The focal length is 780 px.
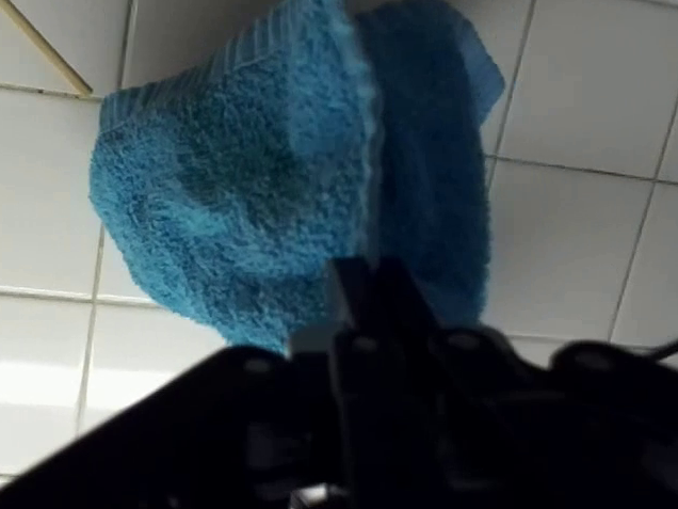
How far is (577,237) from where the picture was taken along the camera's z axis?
0.512 meters

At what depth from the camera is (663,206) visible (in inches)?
20.62

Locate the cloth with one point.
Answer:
(236, 177)

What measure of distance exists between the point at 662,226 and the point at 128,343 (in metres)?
0.341

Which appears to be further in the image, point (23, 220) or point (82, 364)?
point (82, 364)

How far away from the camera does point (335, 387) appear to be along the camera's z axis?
11.5cm

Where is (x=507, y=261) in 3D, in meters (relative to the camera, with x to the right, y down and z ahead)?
(0.102, 0.004, 0.503)

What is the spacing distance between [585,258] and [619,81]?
110 mm

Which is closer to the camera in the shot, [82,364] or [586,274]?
[82,364]

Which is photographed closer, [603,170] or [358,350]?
[358,350]

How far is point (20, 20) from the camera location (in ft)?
1.204

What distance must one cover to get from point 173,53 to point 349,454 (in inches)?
13.41

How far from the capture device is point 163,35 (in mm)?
394

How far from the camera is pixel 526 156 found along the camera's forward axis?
48.3cm

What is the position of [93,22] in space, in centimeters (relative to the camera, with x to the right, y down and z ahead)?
(-12.5, -11.8, 38.0)

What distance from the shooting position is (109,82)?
0.392 meters

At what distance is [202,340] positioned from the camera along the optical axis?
0.452 m

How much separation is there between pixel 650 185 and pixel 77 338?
36.1cm
